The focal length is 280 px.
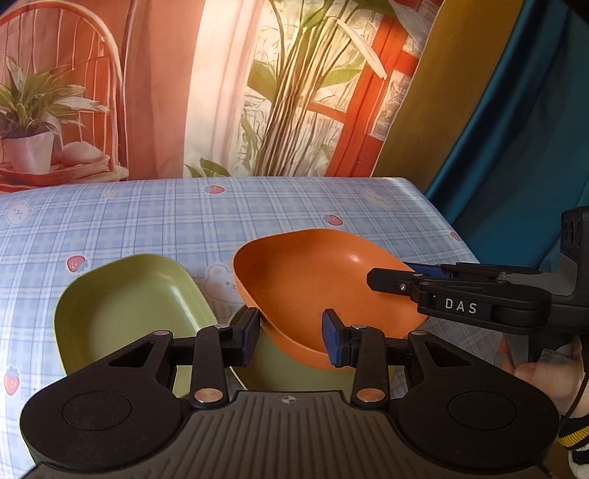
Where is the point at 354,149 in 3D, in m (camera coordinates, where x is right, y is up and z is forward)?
(0.130, 0.198, 0.514)

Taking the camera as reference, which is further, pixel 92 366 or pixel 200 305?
pixel 200 305

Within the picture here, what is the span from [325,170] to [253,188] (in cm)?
18.9

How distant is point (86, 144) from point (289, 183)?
1.248 feet

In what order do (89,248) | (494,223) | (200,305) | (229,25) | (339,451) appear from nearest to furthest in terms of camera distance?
(339,451) → (200,305) → (89,248) → (229,25) → (494,223)

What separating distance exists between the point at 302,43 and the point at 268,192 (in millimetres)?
253

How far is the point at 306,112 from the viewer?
449 mm

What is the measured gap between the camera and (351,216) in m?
0.43

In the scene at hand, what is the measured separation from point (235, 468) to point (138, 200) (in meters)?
0.38

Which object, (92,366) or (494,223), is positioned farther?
(494,223)

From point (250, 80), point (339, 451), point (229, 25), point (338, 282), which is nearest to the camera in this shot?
point (339, 451)

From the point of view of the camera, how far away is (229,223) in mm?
352

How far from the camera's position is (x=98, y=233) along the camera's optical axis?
0.28m

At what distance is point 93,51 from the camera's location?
0.25m

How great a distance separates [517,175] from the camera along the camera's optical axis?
382 mm

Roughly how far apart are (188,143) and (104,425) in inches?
18.99

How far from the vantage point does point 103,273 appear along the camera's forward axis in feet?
0.73

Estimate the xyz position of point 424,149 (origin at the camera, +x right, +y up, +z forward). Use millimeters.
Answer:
(361, 265, 643)

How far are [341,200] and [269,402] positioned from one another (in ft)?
1.39

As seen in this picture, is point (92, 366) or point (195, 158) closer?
point (92, 366)

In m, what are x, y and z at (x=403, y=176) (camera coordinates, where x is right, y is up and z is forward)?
(0.317, 0.200, 0.703)

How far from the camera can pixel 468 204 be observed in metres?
0.54

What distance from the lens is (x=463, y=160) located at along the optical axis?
588 mm
